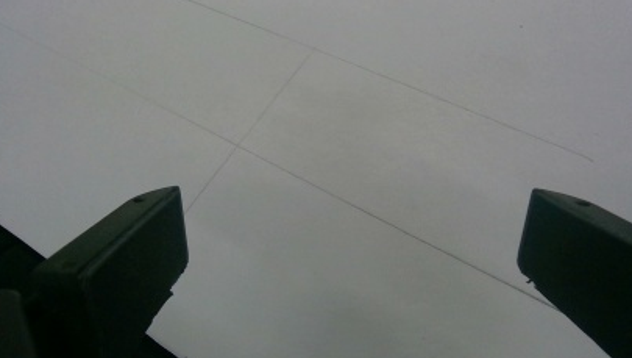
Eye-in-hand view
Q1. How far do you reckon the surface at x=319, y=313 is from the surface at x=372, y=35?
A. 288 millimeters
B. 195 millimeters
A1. B

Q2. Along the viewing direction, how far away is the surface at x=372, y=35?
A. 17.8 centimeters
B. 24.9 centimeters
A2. B

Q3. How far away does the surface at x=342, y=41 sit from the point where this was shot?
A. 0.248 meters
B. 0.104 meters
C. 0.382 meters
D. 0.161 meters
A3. A

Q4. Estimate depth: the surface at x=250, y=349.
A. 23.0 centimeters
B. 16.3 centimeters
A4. B

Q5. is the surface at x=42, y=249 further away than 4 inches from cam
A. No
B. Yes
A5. B

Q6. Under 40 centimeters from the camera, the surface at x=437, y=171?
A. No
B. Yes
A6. B

